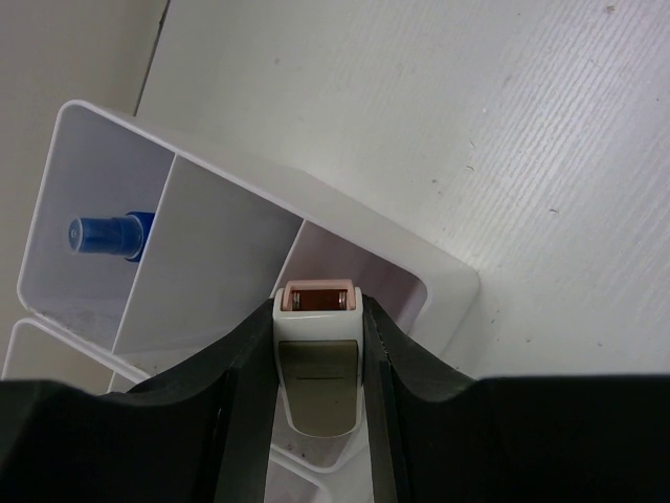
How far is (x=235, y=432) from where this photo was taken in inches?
2.69

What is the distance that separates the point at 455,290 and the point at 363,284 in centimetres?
5.1

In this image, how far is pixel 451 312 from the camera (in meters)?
0.177

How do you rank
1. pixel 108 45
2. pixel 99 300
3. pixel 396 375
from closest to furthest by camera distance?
pixel 396 375, pixel 99 300, pixel 108 45

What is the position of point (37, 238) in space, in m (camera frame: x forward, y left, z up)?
(0.174, 0.128, 0.007)

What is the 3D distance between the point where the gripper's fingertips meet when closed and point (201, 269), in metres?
0.071

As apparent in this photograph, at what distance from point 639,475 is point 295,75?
0.277 metres

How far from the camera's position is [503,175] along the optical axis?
0.196 m

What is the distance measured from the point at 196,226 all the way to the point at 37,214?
0.214 ft

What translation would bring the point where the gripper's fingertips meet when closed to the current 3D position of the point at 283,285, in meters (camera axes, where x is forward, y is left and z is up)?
(0.006, 0.015, 0.008)

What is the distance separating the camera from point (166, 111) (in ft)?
1.132

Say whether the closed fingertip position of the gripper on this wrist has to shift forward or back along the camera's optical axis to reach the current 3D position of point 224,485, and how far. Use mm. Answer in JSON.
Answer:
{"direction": "back", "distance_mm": 81}

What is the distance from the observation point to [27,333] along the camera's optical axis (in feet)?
0.609

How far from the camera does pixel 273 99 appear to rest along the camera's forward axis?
27.8 cm

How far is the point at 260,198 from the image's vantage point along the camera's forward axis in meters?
0.196

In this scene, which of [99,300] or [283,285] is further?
[99,300]

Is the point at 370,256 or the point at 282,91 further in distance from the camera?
the point at 282,91

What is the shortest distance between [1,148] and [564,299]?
0.421m

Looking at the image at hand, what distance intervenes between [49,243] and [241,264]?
83 millimetres

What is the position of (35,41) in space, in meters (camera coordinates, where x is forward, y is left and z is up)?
(0.318, 0.235, 0.165)

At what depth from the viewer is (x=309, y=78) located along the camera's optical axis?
0.857 ft

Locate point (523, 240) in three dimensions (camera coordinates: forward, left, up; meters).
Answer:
(0.191, -0.087, 0.006)

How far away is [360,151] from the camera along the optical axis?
240mm

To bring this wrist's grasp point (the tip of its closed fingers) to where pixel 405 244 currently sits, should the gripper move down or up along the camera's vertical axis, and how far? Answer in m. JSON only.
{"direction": "up", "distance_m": 0.023}

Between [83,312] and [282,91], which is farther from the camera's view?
[282,91]

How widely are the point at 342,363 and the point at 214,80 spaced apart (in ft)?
0.875

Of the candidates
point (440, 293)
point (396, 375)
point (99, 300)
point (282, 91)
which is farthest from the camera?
point (282, 91)
